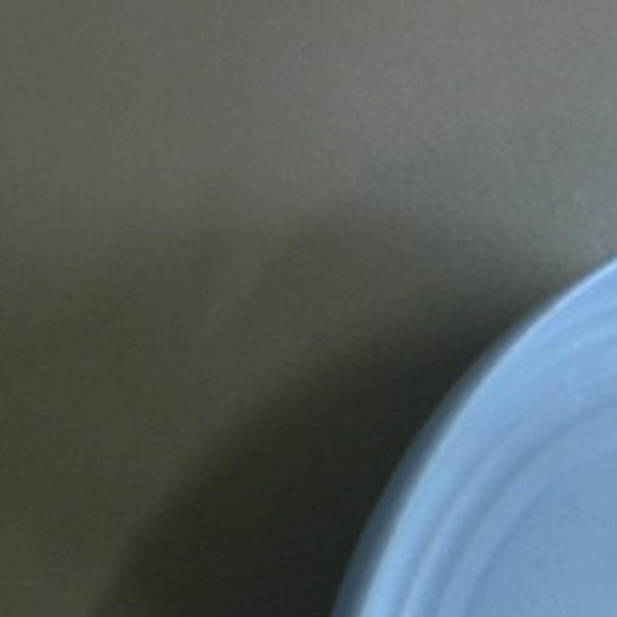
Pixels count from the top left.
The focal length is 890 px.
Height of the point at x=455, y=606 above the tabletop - 19 mm
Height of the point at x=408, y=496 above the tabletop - 25 mm
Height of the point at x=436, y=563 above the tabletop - 21 mm
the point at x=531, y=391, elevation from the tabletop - 22 mm
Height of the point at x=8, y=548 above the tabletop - 0 mm
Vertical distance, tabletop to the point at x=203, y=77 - 0 mm
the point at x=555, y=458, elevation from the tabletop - 18 mm
